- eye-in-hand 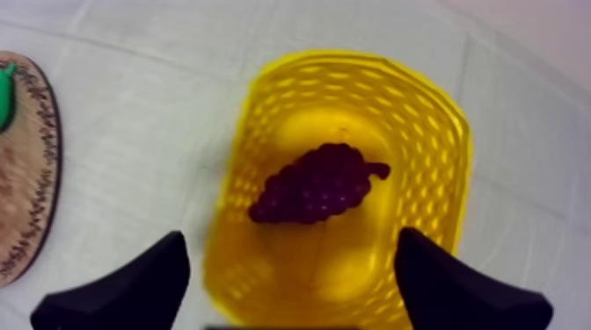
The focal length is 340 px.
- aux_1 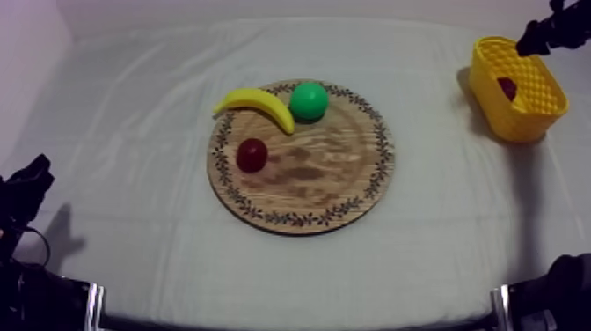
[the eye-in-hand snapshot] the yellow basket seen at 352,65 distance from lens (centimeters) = 24
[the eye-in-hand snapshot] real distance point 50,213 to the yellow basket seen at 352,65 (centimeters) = 32
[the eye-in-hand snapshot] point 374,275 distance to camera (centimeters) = 31
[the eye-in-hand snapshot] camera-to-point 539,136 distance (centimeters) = 35
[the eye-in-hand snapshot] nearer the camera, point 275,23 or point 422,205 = point 422,205
